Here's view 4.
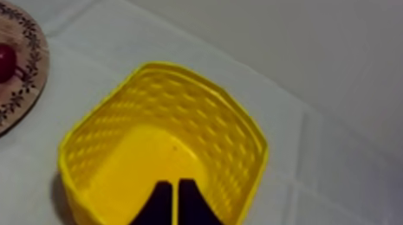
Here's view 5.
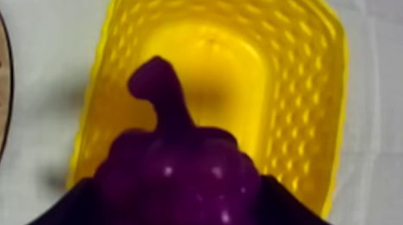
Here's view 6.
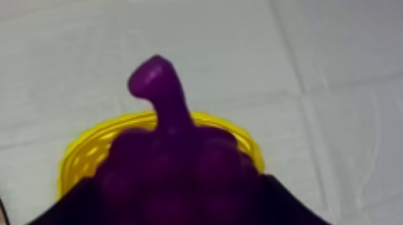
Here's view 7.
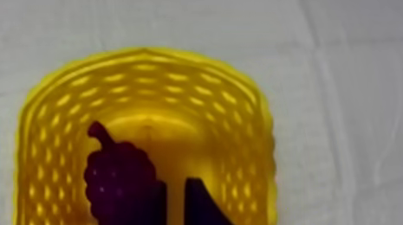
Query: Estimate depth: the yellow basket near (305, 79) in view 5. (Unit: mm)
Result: 287
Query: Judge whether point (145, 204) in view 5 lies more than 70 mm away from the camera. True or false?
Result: True.
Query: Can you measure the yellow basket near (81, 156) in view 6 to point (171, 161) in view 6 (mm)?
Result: 222
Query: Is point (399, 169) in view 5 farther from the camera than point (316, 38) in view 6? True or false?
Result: False.
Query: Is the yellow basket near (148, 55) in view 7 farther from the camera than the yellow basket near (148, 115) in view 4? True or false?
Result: False.
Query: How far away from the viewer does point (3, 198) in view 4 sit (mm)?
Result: 312
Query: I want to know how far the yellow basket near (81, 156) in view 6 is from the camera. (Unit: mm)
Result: 298
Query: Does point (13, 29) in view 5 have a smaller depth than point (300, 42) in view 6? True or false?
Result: True.
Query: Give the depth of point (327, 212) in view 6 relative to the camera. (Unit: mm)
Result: 384
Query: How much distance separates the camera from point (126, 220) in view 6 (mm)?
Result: 103
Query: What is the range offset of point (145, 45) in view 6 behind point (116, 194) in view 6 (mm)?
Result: 341
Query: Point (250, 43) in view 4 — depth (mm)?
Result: 635
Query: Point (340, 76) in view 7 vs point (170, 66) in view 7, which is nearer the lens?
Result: point (170, 66) in view 7
